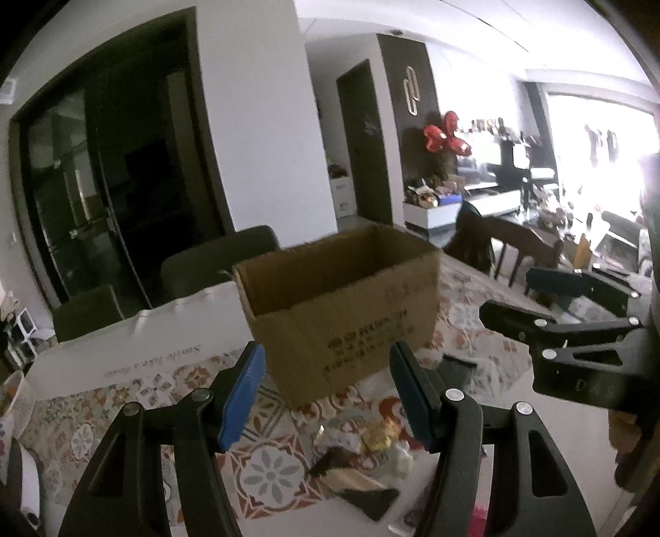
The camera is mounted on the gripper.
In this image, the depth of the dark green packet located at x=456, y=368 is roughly 0.28 m.
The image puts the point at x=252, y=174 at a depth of 1.24 m.
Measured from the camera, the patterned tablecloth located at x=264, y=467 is 0.22 m away.
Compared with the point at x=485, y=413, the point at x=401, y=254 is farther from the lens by 0.29 m.
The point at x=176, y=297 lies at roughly 0.63 m from the camera.
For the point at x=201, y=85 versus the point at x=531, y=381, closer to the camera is the point at x=531, y=381.
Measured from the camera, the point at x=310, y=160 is 1.32 m away.
